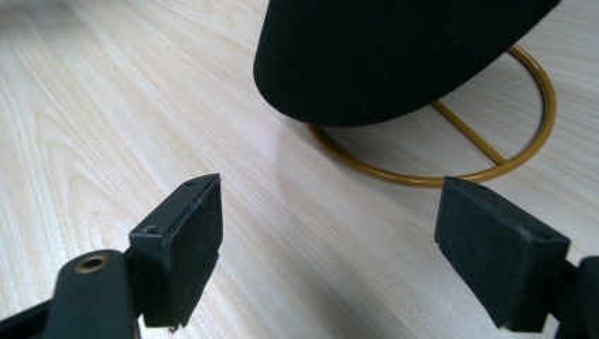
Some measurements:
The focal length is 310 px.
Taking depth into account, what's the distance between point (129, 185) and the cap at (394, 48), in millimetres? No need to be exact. 167 millimeters
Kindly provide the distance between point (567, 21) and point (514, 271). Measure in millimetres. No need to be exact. 260 millimeters
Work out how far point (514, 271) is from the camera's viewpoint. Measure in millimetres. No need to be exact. 66 millimeters
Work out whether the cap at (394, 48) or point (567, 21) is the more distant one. Point (567, 21)
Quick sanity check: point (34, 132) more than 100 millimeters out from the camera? Yes
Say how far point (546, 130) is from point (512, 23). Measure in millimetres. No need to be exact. 135 millimeters
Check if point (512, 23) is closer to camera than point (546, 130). Yes
